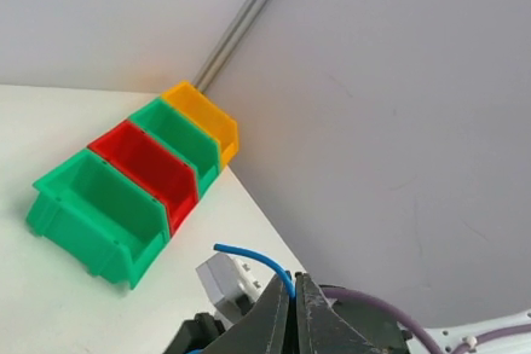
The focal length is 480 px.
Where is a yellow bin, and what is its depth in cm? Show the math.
Pixel: (183, 98)
Edge pixels: (177, 85), (236, 152)
Size in the image = √((236 - 177)² + (152 - 85)²) = 89 px
Real size ≈ 17.9 cm
Distance = focal length · real size / size in the image = 480 · 17.9 / 89 = 96.5 cm
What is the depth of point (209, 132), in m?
1.012
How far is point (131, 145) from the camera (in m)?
0.792
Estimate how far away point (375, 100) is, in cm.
88.7
